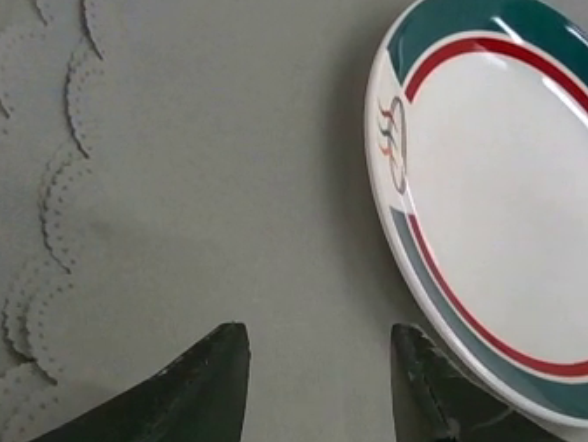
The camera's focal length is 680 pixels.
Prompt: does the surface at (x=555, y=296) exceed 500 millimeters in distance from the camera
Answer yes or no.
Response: no

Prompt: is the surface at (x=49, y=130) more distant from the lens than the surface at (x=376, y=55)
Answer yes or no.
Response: no

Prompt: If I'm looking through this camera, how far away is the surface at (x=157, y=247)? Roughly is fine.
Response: 209 millimeters

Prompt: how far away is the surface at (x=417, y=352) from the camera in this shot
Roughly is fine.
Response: 122 millimeters

